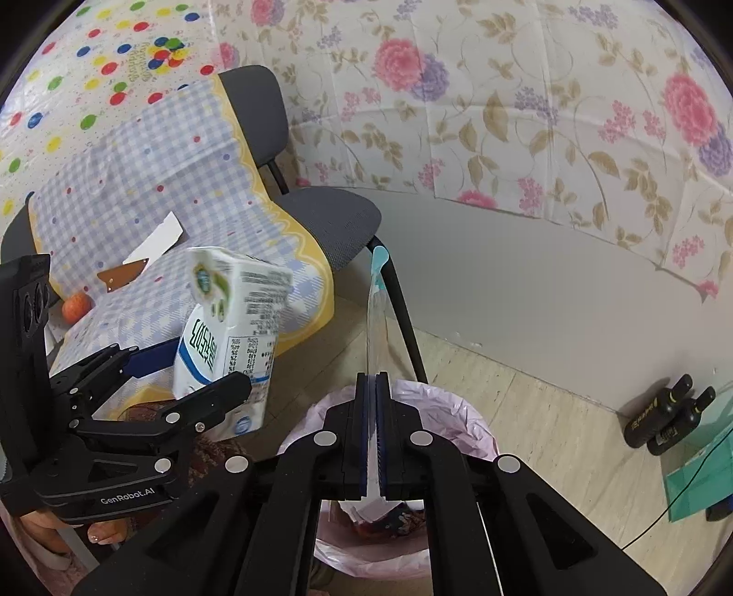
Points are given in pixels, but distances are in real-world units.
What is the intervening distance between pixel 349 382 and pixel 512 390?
16.91 inches

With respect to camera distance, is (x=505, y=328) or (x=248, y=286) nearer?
(x=248, y=286)

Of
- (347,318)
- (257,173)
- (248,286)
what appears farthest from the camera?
(347,318)

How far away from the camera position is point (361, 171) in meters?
0.587

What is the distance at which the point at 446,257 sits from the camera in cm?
59.3

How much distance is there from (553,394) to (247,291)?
72.1 cm

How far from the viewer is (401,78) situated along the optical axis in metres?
0.375

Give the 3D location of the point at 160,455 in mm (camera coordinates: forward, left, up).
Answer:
(76, 81, -55)

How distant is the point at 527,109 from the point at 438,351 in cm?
62.3

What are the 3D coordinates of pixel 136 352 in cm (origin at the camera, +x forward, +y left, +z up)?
(14.2, 16.0, -2.8)

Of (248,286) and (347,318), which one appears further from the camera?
(347,318)

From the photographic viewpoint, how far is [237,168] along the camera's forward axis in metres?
0.500

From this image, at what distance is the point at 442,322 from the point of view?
0.739m

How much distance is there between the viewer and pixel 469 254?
54.9 centimetres

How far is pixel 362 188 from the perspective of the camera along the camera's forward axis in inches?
24.32

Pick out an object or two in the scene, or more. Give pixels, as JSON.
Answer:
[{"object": "thin wrapper", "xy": [376, 321]}]

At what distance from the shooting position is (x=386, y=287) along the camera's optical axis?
15.38 inches

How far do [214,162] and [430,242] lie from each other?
507 millimetres
